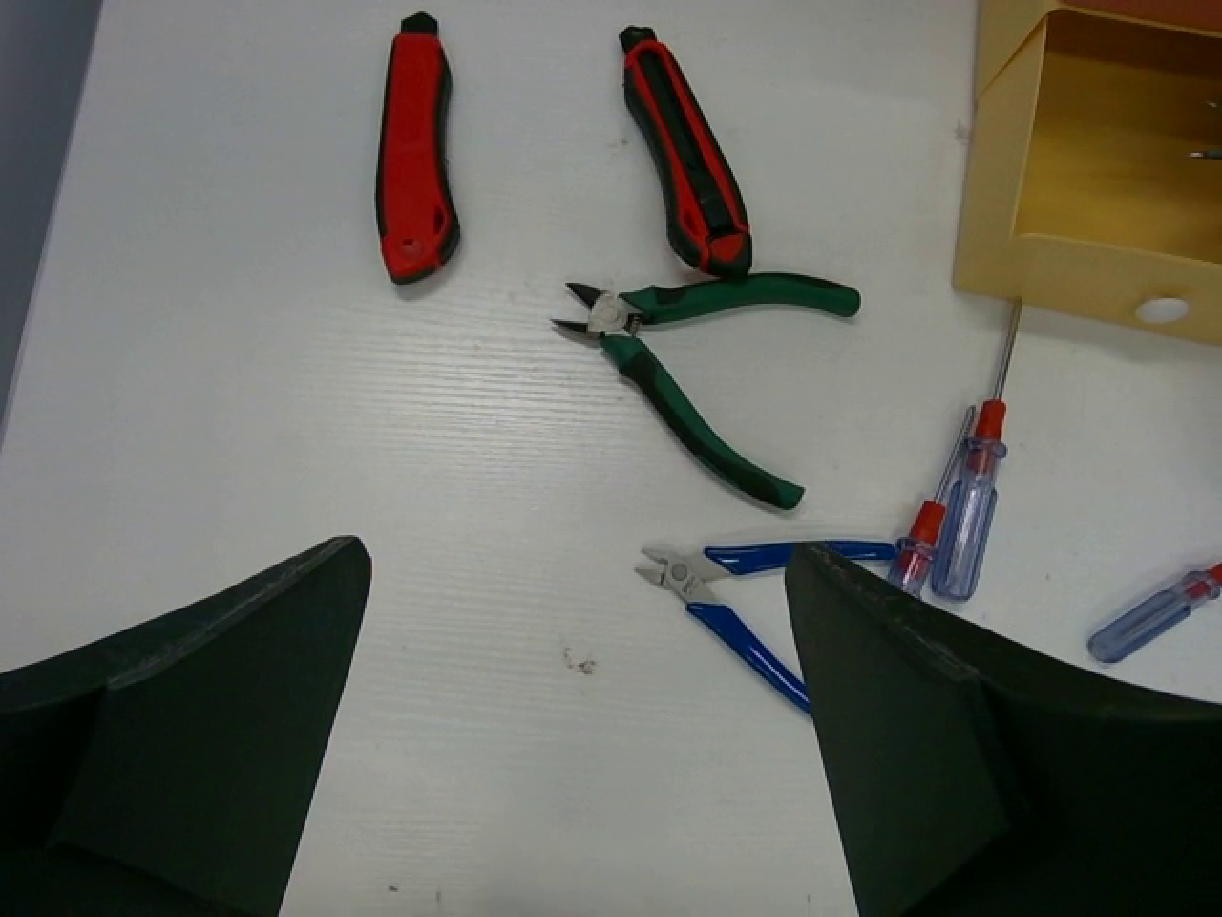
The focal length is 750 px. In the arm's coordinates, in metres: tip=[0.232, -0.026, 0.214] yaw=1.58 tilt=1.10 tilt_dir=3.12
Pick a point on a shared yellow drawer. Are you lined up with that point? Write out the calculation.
Shared yellow drawer: pixel (1093, 218)
Where the gripper would land, going straight down: (561, 601)
Offset right in the picture ~ 0.288 m
Offset up in the picture ~ 0.208 m
Picture right, in the arm's axes = (cos(yaw), sin(yaw)) = (cos(1.58), sin(1.58)) = (-0.009, 1.000)
Picture up, in the arm's axes = (-sin(yaw), cos(yaw)) = (-1.000, -0.009)
Move = offset right * picture right + offset up * picture up = 0.288 * (-0.009, 1.000) + 0.208 * (-1.000, -0.009) = (-0.211, 0.286) m
Goal = tip + move = (0.232, -0.026) + (-0.211, 0.286) = (0.021, 0.260) m
Length of the move = sqrt((-0.211)**2 + 0.286**2) = 0.355 m
Lined up (within 0.02 m)? 0.355 >= 0.02, so no
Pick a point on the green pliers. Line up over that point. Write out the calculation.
Green pliers: pixel (617, 316)
Where the gripper would land, going straight down: (561, 601)
Offset right in the picture ~ 0.025 m
Offset up in the picture ~ 0.139 m
Picture right, in the arm's axes = (cos(yaw), sin(yaw)) = (cos(1.58), sin(1.58)) = (-0.009, 1.000)
Picture up, in the arm's axes = (-sin(yaw), cos(yaw)) = (-1.000, -0.009)
Move = offset right * picture right + offset up * picture up = 0.025 * (-0.009, 1.000) + 0.139 * (-1.000, -0.009) = (-0.139, 0.024) m
Goal = tip + move = (0.232, -0.026) + (-0.139, 0.024) = (0.093, -0.002) m
Length of the move = sqrt((-0.139)**2 + 0.024**2) = 0.141 m
Lined up already (within 0.02 m)? 0.141 >= 0.02, so no
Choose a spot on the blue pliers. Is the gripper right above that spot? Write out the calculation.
Blue pliers: pixel (680, 574)
Where the gripper would land, going straight down: (561, 601)
Offset right in the picture ~ 0.056 m
Offset up in the picture ~ 0.013 m
Picture right, in the arm's axes = (cos(yaw), sin(yaw)) = (cos(1.58), sin(1.58)) = (-0.009, 1.000)
Picture up, in the arm's axes = (-sin(yaw), cos(yaw)) = (-1.000, -0.009)
Move = offset right * picture right + offset up * picture up = 0.056 * (-0.009, 1.000) + 0.013 * (-1.000, -0.009) = (-0.014, 0.056) m
Goal = tip + move = (0.232, -0.026) + (-0.014, 0.056) = (0.218, 0.030) m
Length of the move = sqrt((-0.014)**2 + 0.056**2) = 0.058 m
Lined up (within 0.02 m)? 0.058 >= 0.02, so no
